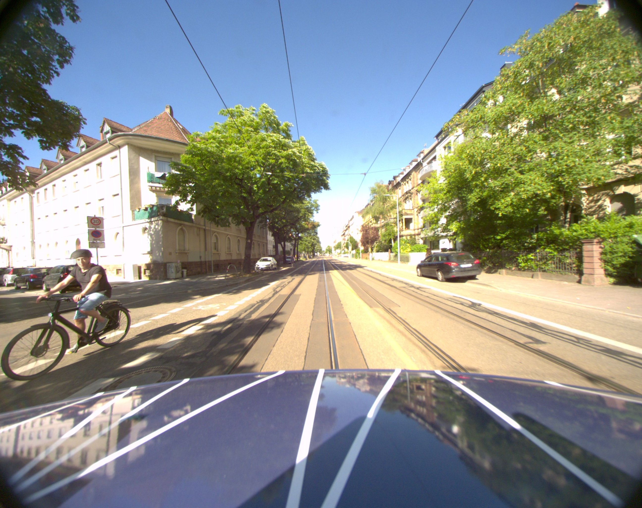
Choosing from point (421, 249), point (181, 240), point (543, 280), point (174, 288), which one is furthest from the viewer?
point (421, 249)

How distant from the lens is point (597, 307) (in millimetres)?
6491

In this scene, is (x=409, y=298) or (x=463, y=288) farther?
(x=463, y=288)

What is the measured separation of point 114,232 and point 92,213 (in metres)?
4.28

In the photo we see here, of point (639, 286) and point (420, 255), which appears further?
point (420, 255)

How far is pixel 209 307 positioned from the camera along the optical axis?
791cm

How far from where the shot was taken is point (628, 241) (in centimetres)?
790

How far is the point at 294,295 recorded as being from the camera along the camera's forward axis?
31.3ft

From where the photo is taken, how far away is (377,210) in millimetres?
35905

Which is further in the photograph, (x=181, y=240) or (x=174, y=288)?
(x=181, y=240)

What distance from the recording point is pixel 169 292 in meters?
11.3

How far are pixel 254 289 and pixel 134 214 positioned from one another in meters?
11.8

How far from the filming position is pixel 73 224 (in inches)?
829

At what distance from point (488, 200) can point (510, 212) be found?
189 cm

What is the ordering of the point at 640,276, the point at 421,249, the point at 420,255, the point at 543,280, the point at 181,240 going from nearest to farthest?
the point at 640,276
the point at 543,280
the point at 181,240
the point at 420,255
the point at 421,249

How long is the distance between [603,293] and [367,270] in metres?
14.5

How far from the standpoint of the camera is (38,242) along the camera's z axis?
86.0 feet

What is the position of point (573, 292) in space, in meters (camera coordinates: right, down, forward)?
(9.20, 1.30, 8.24)

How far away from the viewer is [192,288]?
1238cm

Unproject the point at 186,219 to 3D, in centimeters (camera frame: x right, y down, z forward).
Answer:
(-1049, -284, 1748)

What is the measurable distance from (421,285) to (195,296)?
1107cm

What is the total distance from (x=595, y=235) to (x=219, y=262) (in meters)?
24.6

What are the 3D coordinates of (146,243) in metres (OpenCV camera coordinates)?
(-12.22, -0.90, 15.63)
